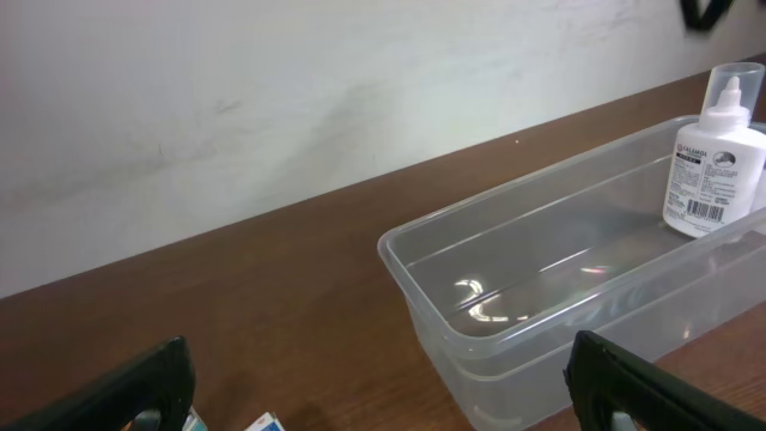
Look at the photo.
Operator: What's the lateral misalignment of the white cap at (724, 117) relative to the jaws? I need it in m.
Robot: 0.266 metres to the right
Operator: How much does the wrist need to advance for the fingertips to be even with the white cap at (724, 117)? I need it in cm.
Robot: 23.4 centimetres
